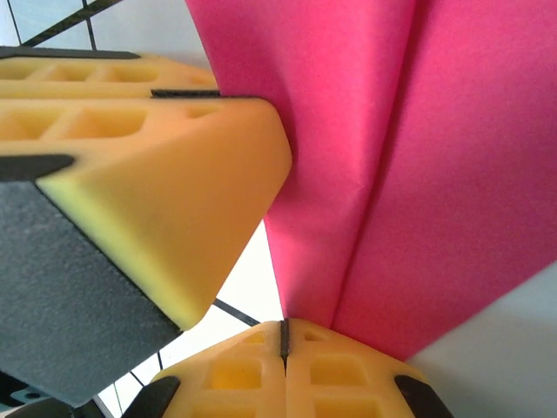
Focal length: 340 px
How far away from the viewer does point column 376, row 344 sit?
I'd say 7.7cm.

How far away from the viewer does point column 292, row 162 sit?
I'd say 6.9cm.

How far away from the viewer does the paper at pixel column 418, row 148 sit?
I'd say 5.6cm.

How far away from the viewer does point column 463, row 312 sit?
I'd say 6.1cm.

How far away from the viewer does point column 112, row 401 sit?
I'd say 29.3cm.

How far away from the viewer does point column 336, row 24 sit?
I'd say 5.2cm.

